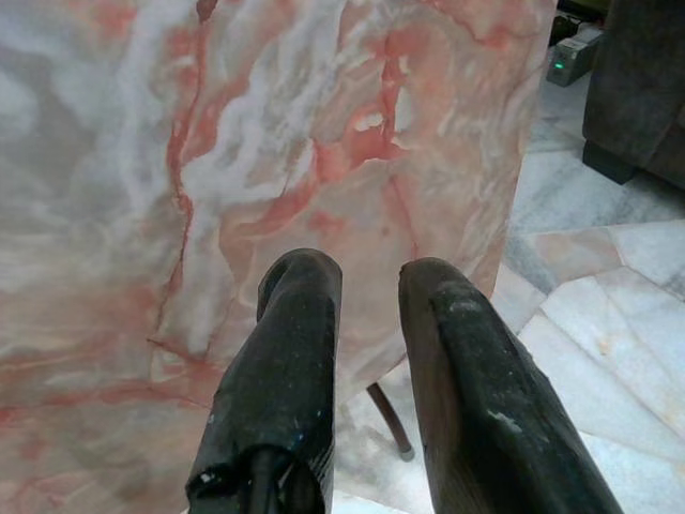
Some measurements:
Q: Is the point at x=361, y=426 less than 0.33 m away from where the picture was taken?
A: No
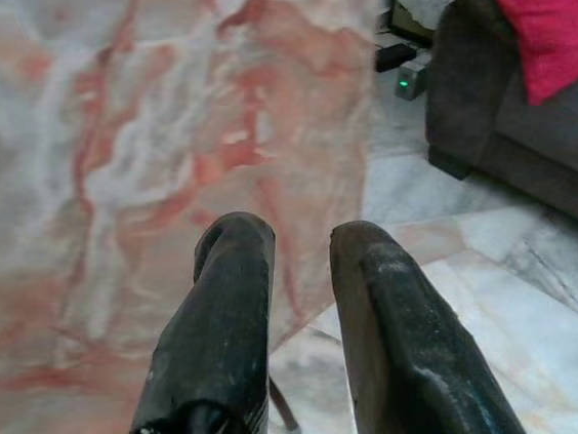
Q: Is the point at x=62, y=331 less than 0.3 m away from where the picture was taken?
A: No
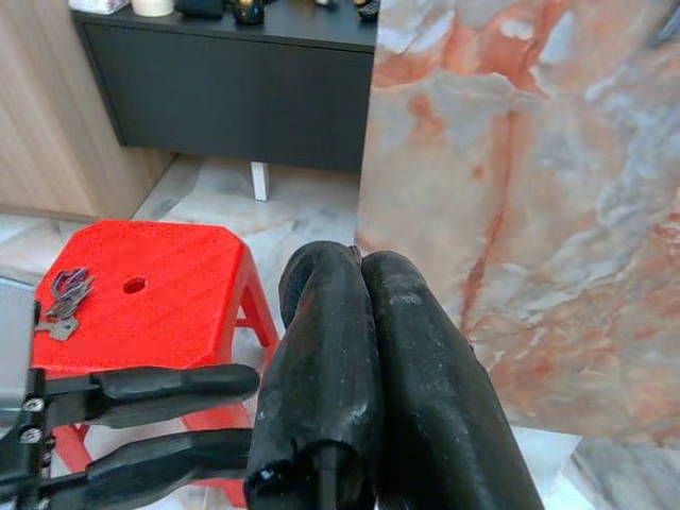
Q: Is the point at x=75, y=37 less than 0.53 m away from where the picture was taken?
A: No
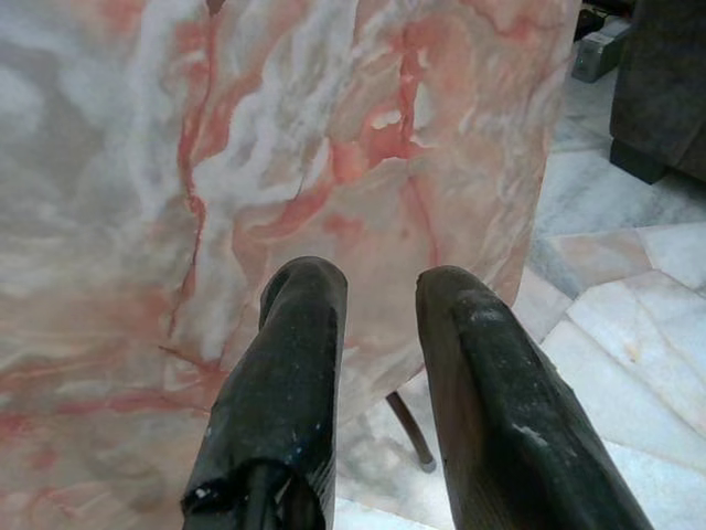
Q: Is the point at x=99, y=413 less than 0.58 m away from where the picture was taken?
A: Yes
